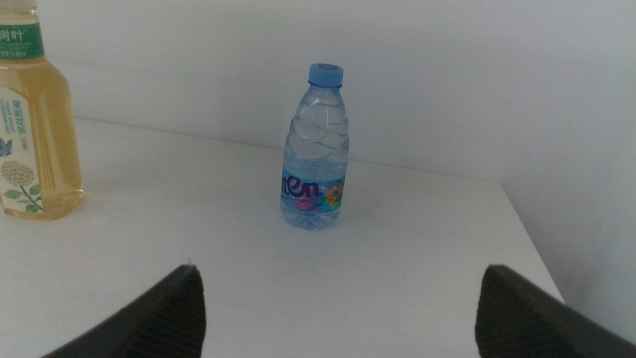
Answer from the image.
Query: Looking at this photo, what's the depth of the point at <315, 340>?
Result: 34.3 centimeters
Query: quick q: the point at <544, 103> under 30 centimeters from the cam? (yes/no)
Result: no
Query: Camera distance of the point at <83, 312>?
Result: 33.4 centimeters
